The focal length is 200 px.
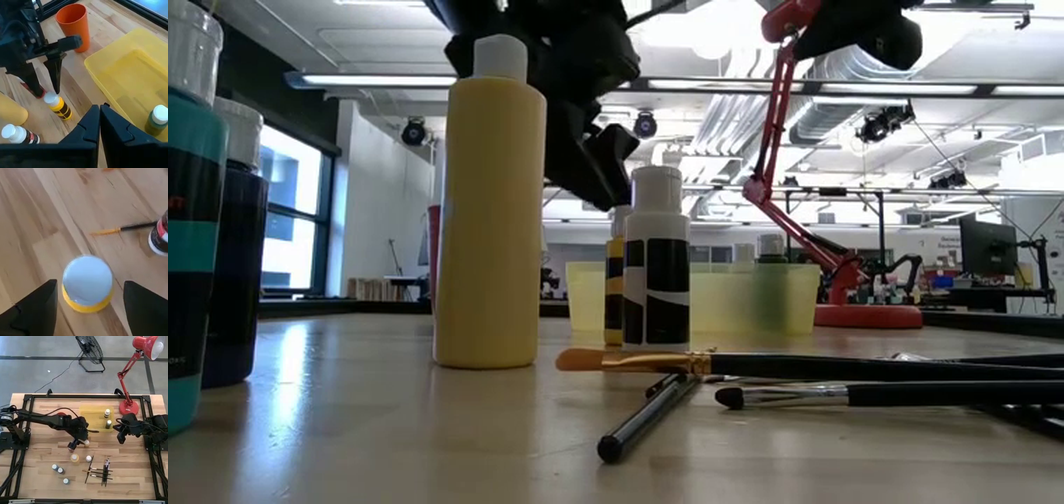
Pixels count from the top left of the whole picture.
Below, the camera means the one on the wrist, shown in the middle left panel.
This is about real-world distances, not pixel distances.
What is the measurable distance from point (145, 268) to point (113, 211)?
0.238 ft

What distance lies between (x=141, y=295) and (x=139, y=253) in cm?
13.5

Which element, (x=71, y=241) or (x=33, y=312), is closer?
(x=33, y=312)

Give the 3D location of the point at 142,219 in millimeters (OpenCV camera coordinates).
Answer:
(64, -35, 228)

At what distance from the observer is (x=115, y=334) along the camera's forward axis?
0.627ft

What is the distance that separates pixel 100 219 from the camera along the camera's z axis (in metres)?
0.230

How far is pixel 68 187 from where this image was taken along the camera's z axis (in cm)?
24.4

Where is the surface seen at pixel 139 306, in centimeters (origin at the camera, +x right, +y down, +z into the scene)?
(2.3, 2.3, 8.6)

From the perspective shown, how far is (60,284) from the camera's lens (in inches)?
8.17

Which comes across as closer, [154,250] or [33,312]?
[33,312]

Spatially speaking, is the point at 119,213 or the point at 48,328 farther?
the point at 119,213

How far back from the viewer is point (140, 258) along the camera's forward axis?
0.214 meters

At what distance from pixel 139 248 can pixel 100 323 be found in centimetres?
8.7

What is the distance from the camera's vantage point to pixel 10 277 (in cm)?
21.1

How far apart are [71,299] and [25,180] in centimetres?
19.4

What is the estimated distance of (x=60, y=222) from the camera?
23.0 cm

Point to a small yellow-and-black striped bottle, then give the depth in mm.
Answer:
(87,284), 107 mm

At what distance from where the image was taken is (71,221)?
0.230 m
